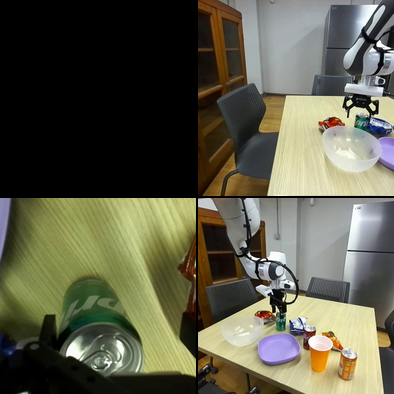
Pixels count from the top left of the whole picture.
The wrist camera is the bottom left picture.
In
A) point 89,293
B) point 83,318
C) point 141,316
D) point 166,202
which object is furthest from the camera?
point 141,316

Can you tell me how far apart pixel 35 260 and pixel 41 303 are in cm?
4.5

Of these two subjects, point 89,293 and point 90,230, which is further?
point 90,230

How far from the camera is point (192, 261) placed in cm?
19.3

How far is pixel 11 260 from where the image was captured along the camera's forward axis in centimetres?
22.0

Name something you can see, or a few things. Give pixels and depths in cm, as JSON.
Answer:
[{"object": "green Sprite can", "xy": [93, 312], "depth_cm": 14.9}]

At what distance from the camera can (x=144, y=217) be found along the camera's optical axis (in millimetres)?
219

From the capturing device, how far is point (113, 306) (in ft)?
0.54

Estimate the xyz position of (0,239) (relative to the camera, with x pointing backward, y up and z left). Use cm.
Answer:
(-20.5, 5.2, 8.9)

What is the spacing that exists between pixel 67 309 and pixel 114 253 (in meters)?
0.08

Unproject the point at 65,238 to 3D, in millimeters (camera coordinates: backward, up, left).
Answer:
(-219, 55, 31)

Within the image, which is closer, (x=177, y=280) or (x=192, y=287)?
(x=192, y=287)

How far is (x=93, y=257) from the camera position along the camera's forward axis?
22.6 cm

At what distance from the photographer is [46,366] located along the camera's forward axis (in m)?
0.10

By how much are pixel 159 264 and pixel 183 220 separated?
43 mm

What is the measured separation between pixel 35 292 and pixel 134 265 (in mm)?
102

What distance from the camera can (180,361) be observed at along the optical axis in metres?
0.27

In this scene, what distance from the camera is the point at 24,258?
0.22m
